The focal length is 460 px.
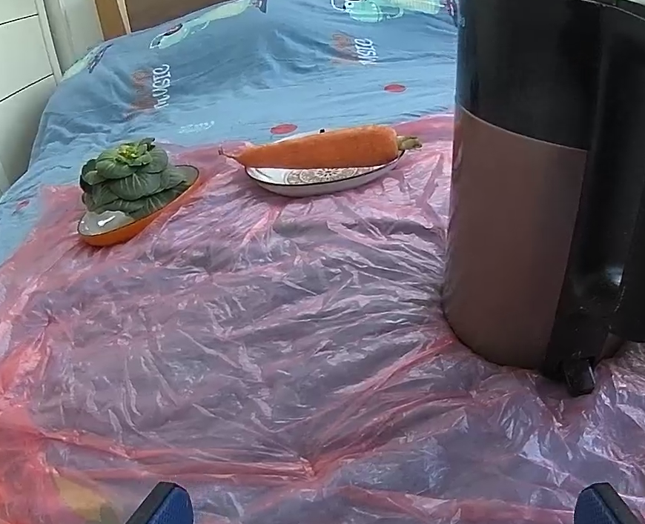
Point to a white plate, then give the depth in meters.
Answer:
(303,182), 0.479 meters

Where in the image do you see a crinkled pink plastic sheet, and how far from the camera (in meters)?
(266, 375), 0.291 meters

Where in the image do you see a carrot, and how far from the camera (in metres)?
[329,147], 0.508 metres

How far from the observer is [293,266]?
0.376 meters

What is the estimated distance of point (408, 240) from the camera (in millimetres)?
379

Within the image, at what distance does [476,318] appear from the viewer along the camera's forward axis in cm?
27.9

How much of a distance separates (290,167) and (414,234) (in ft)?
0.660

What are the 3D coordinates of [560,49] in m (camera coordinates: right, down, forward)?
(0.096, -0.097, 0.161)

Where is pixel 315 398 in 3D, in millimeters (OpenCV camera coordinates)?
(-5, 83, 270)

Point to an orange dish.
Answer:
[110, 236]

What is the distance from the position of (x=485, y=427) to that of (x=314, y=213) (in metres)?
0.272

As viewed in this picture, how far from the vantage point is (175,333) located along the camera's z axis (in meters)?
0.342

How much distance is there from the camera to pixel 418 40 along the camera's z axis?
3.698 feet

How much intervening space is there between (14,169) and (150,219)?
1.235m

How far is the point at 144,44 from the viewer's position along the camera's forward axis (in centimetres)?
120.1

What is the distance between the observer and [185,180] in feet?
1.847

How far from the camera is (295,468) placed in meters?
0.235

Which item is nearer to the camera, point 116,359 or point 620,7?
point 620,7

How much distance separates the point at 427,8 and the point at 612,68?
4.074 ft

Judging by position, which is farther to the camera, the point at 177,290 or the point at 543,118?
the point at 177,290

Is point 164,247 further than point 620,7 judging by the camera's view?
Yes
